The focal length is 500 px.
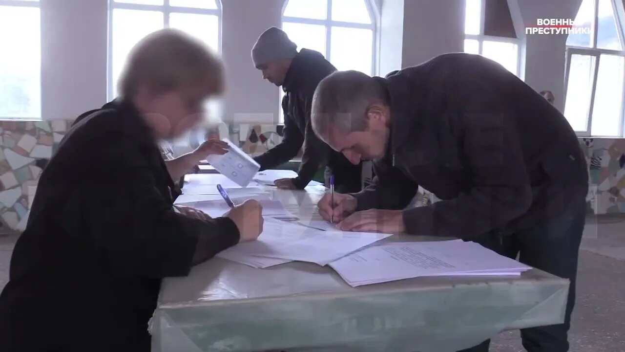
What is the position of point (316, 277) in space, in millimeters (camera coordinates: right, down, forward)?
(5, 152, 744)

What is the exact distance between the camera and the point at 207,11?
4.57m

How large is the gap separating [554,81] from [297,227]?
526 cm

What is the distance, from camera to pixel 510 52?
18.5 feet

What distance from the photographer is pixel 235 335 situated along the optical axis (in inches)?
25.3

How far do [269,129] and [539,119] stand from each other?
3.47 meters

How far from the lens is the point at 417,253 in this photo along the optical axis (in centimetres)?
88

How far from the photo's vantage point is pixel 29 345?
2.63ft

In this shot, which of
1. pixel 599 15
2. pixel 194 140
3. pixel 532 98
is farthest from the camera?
pixel 599 15

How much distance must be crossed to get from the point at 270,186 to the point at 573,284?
122 centimetres

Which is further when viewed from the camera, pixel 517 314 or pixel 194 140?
pixel 194 140

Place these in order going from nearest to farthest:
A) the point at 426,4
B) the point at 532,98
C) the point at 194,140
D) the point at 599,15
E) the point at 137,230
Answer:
1. the point at 137,230
2. the point at 194,140
3. the point at 532,98
4. the point at 426,4
5. the point at 599,15

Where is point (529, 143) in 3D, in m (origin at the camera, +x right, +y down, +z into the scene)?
(0.55, -0.08, 1.26)

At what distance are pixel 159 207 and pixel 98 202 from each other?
0.09 metres

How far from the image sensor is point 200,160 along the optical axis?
1812 mm

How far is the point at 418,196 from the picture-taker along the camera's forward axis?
6.00 feet

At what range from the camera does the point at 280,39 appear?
250 cm

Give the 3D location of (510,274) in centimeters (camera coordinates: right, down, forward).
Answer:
(31, 15, 78)

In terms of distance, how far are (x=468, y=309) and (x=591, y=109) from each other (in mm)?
6246

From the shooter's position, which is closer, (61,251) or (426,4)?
(61,251)

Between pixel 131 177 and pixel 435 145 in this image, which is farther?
pixel 435 145

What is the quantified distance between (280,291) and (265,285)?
0.12ft

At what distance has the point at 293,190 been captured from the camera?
1.98 meters
